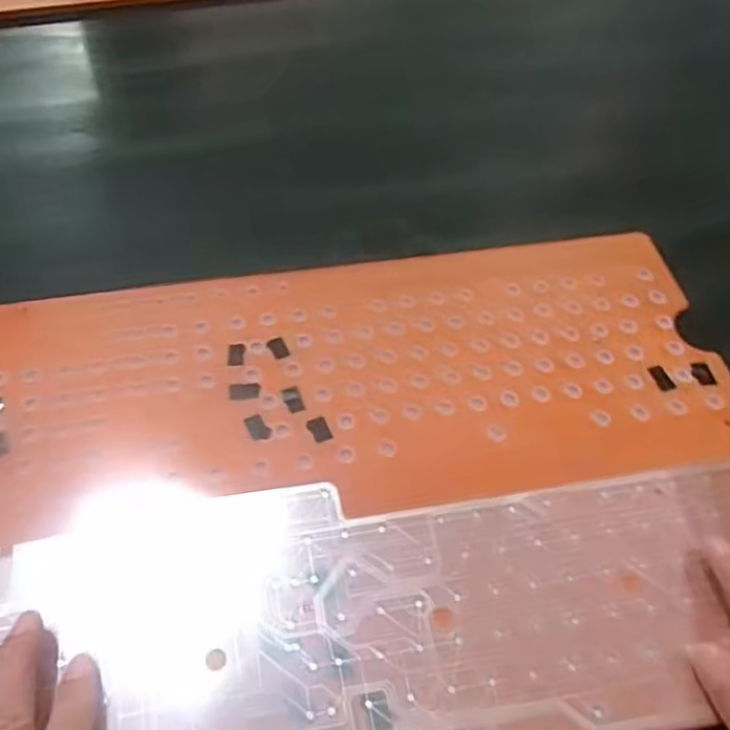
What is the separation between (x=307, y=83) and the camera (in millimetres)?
603

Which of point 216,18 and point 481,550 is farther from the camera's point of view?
point 216,18

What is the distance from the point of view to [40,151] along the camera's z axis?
49.7 cm

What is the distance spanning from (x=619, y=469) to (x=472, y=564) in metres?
0.101

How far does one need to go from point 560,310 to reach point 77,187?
1.187 feet

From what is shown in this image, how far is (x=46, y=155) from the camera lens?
1.638 ft

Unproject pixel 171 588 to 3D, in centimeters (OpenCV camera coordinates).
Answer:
(-9.2, 10.7, 32.6)

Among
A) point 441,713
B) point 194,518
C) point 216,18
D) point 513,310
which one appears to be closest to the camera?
point 441,713

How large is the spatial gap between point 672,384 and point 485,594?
17.3 centimetres

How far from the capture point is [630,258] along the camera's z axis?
470 mm

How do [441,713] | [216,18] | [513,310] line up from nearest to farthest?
[441,713] < [513,310] < [216,18]

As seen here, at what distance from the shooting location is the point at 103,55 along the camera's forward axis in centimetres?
54.3

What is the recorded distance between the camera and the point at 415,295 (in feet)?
1.426

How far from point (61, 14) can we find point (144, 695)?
1.746 ft

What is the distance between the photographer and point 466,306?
1.422 ft

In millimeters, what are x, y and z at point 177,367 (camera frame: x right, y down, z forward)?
(-107, 1, 386)

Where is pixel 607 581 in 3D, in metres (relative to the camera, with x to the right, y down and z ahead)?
(0.115, 0.104, 0.350)

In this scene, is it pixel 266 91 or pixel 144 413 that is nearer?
pixel 144 413

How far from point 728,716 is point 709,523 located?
0.091m

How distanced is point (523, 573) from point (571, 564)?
0.079ft

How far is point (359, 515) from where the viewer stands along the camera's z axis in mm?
355

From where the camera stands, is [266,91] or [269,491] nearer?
[269,491]

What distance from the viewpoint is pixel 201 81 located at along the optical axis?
1.880 feet
